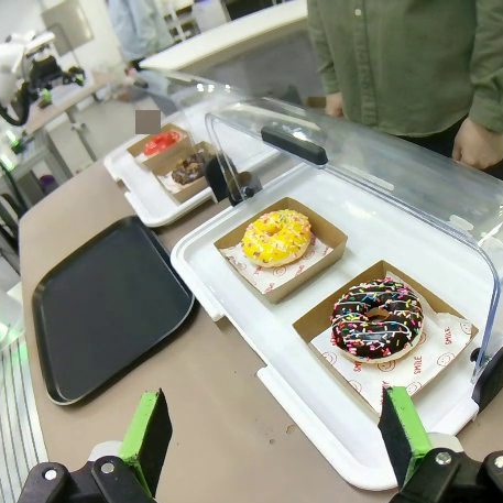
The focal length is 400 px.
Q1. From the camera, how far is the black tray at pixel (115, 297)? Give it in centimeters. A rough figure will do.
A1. approx. 57 cm

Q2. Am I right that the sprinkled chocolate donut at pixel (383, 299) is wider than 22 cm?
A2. no

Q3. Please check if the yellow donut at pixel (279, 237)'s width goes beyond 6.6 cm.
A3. yes

